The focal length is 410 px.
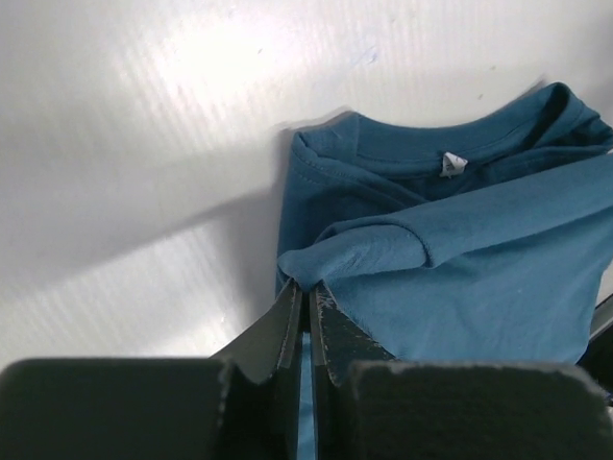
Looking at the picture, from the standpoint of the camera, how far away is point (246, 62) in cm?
16.0

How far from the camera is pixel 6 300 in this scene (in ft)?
0.490

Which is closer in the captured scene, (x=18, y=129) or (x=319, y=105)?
(x=18, y=129)

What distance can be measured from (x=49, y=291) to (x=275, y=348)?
118mm

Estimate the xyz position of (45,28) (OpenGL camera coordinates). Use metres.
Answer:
(-0.082, 0.063, -0.129)

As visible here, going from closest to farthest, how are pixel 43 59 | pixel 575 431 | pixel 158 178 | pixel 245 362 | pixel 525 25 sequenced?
pixel 575 431, pixel 245 362, pixel 43 59, pixel 158 178, pixel 525 25

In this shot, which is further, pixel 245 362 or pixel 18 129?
pixel 18 129

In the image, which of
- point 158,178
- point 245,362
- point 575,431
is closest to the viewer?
point 575,431

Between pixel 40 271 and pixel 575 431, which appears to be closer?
pixel 575 431

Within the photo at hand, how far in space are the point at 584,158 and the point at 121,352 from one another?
28.0 centimetres

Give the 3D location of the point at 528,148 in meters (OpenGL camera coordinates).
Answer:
(0.131, 0.048, -0.240)

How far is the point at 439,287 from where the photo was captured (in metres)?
0.197

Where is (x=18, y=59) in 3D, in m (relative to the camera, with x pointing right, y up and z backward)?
(-0.091, 0.053, -0.128)

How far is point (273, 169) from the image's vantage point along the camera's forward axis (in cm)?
18.0

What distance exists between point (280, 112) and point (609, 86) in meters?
0.245

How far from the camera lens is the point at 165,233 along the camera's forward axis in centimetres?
16.8

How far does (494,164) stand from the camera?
0.748 feet

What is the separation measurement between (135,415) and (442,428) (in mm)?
23

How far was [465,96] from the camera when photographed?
21.7 centimetres

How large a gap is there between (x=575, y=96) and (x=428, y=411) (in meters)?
0.272

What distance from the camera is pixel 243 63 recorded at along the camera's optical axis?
0.160m

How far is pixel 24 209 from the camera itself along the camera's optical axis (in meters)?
0.142

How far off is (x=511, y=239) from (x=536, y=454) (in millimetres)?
184
